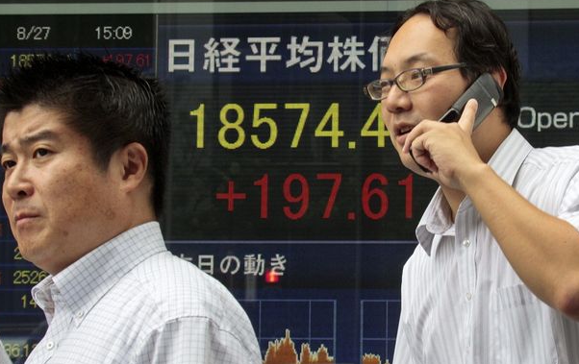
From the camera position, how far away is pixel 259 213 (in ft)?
17.2

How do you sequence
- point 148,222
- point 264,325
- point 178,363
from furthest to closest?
point 264,325 > point 148,222 > point 178,363

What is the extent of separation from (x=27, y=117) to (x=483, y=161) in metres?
1.11

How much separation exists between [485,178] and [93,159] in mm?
882

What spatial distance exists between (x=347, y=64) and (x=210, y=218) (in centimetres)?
96

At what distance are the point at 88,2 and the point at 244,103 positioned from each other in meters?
0.91

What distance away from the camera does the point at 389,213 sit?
17.0 feet

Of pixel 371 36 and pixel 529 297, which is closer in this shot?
pixel 529 297

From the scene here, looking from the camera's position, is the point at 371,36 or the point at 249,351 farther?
the point at 371,36

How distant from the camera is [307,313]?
518cm

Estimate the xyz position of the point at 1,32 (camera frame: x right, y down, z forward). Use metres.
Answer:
(-1.39, -0.72, 5.44)

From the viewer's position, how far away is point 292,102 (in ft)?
17.2

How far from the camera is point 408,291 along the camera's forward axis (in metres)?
3.08

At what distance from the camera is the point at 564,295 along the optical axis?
7.83ft

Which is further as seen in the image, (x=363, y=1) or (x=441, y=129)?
(x=363, y=1)

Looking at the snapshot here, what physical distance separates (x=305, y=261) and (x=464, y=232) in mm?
2374

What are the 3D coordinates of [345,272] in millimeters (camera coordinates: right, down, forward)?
(259, 416, 5176)

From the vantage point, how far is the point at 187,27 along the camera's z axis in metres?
5.35

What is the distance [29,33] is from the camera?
543 cm

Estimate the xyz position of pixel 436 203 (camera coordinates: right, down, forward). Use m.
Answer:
(0.39, 0.06, 2.98)

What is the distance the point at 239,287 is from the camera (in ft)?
17.1

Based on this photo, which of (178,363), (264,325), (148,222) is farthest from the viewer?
(264,325)

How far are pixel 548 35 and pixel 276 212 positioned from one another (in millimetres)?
1496
